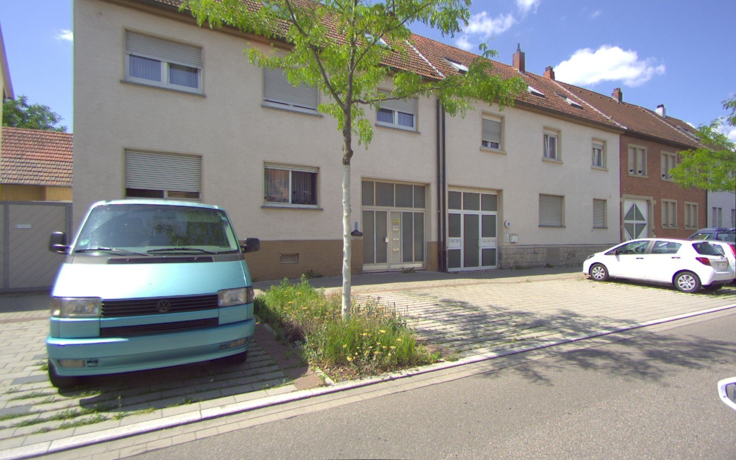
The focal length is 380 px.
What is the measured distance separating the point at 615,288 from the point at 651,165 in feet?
56.9

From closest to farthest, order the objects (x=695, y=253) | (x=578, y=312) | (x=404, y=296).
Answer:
(x=578, y=312) → (x=404, y=296) → (x=695, y=253)

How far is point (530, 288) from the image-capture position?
10364 mm

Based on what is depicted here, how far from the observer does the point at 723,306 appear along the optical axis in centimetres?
863

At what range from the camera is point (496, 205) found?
16.5 metres

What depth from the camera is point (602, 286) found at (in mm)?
10956

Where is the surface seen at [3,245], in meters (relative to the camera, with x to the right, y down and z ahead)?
(-8.13, 0.26, 8.36)

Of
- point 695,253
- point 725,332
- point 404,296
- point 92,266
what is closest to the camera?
point 92,266

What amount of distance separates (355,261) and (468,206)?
5.97m

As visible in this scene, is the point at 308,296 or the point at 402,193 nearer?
the point at 308,296

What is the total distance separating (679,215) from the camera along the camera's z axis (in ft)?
82.7

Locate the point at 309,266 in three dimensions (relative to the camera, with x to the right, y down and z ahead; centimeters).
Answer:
(-189, 102, 1173)

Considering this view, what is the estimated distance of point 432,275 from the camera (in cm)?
1263

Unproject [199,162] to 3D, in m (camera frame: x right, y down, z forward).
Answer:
(-4.65, -1.82, 10.22)

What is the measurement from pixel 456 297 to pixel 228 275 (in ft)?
20.1

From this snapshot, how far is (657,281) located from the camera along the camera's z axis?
12.4m

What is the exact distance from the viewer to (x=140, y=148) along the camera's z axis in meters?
9.56

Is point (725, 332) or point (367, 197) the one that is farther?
point (367, 197)

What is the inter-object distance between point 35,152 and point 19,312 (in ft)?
61.9

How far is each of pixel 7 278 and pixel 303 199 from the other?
288 inches

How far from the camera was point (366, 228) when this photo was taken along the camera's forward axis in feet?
43.3

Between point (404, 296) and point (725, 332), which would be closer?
point (725, 332)

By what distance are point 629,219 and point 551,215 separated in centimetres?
772
